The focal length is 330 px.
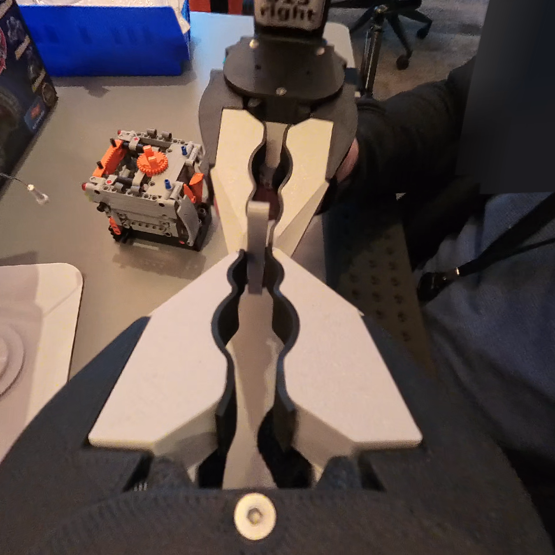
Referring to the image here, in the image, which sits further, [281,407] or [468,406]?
[468,406]

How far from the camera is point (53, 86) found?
0.49 m

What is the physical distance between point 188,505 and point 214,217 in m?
0.40

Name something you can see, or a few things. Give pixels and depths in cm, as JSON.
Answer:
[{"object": "black mat", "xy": [376, 298], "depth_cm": 36.8}]

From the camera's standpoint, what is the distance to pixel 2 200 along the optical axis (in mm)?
402

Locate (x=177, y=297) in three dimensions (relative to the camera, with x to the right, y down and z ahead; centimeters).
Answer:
(-3.1, 0.7, 10.1)

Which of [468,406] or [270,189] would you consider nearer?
[270,189]

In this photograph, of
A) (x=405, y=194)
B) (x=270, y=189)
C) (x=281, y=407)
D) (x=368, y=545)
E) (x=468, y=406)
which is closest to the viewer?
(x=368, y=545)

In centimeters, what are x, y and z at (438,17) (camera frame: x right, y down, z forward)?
(105.7, -171.0, 231.7)

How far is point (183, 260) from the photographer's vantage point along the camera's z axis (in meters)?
0.39

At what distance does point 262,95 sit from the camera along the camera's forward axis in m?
0.19

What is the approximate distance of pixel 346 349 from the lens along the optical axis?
0.276ft

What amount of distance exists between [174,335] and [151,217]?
281 mm

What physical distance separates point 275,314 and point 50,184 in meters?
0.46

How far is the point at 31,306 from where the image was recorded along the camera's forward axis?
33.6 centimetres

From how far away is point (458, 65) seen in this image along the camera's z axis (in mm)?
2047

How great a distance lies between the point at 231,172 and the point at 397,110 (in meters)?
0.28

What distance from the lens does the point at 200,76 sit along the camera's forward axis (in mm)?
571
